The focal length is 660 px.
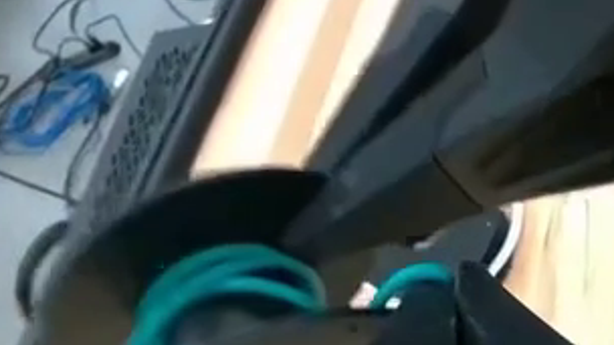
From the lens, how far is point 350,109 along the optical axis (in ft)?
0.403

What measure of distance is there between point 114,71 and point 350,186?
1.909 metres

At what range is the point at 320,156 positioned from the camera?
4.89 inches

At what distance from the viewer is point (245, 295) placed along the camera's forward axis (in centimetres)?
11.6

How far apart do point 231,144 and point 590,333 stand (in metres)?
0.242

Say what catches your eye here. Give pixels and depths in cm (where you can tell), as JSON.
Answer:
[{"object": "teal cord", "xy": [417, 273]}, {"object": "spool", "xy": [198, 251], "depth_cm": 12.1}]

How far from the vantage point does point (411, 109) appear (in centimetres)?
11.4

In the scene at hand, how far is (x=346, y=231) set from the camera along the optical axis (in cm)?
12.0

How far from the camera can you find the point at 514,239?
28.6 cm

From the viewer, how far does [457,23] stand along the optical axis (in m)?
0.115

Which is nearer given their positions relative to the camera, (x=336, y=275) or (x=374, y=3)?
(x=336, y=275)

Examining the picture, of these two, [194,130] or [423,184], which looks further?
[194,130]

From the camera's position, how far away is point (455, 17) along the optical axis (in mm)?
114

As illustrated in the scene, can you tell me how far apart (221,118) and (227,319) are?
324mm

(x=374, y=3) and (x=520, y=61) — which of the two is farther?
(x=374, y=3)

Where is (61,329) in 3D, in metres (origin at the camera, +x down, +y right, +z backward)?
(0.028, -0.043, -0.123)

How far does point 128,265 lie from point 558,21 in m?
0.083

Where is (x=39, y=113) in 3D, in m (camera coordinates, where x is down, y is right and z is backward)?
(-0.166, -0.752, -1.981)
